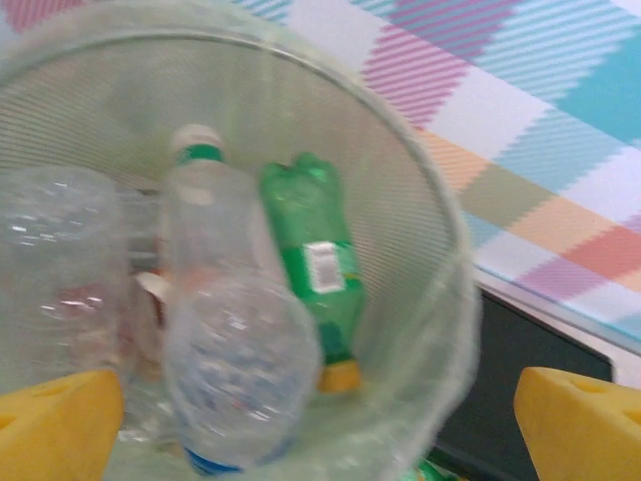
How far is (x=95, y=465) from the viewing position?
8.3cm

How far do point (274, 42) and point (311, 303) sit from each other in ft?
0.54

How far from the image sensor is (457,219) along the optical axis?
0.736ft

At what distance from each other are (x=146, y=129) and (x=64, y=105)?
0.06 m

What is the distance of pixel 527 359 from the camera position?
18.16 inches

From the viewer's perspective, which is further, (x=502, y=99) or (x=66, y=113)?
(x=502, y=99)

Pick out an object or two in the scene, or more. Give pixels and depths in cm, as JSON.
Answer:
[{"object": "bin", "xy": [421, 200], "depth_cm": 24.4}]

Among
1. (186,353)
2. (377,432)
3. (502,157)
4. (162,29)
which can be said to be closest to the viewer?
(186,353)

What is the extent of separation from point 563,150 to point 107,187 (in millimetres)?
421

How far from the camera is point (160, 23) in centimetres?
22.0

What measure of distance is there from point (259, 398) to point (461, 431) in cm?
33.8

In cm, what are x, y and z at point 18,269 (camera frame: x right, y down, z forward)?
(-13.7, 1.3, 18.0)

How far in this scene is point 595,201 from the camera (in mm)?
443

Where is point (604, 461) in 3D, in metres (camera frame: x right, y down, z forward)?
(0.049, 0.038, 0.067)

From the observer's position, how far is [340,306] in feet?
0.82

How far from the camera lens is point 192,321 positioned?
0.15 meters

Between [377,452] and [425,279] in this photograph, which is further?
[425,279]

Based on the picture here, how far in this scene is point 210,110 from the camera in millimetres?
281
